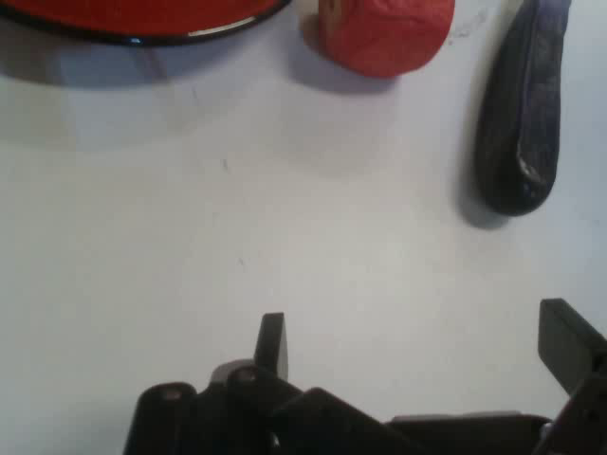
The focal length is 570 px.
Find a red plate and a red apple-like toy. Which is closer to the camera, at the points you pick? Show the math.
Red plate: at (143, 18), depth ≈ 25.7 cm
Red apple-like toy: at (385, 33), depth ≈ 29.1 cm
Depths: 25.7 < 29.1
Closer to the camera: red plate
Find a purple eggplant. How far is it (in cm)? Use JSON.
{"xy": [520, 122], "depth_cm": 32.2}
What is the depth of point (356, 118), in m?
0.326
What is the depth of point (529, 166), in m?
0.315
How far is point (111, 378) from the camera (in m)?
0.241
